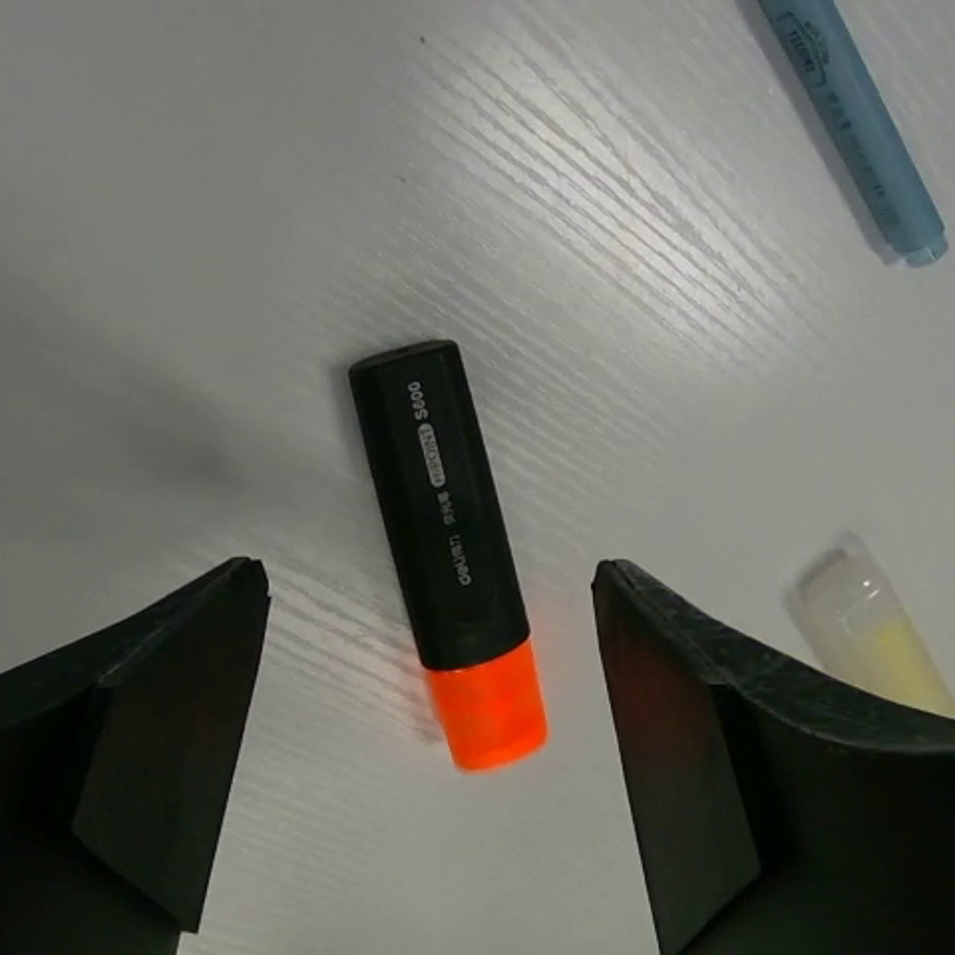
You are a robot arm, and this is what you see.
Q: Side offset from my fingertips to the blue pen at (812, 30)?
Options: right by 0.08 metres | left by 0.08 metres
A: right by 0.08 metres
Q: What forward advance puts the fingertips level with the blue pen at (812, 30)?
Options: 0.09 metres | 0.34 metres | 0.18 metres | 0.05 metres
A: 0.09 metres
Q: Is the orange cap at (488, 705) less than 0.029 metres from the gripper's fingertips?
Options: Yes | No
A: No
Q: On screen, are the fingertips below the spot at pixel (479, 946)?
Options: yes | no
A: no
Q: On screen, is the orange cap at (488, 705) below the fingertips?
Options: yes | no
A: yes
